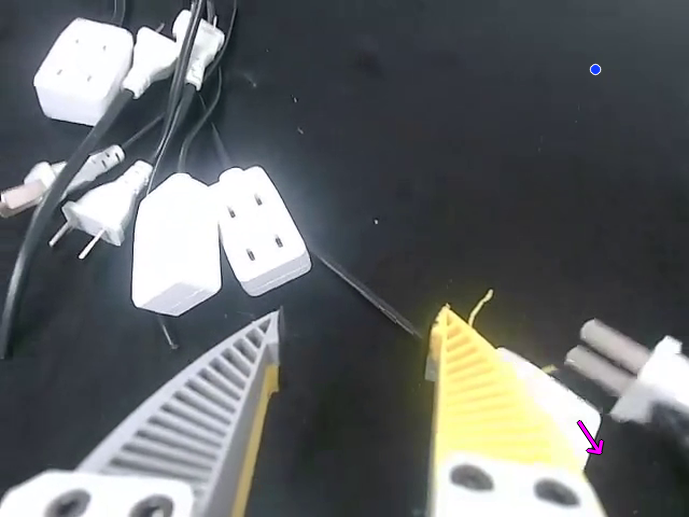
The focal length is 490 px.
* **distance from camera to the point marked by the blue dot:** 328 millimeters
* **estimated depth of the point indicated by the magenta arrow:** 216 millimeters
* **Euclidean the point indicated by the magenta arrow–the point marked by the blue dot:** 246 millimeters
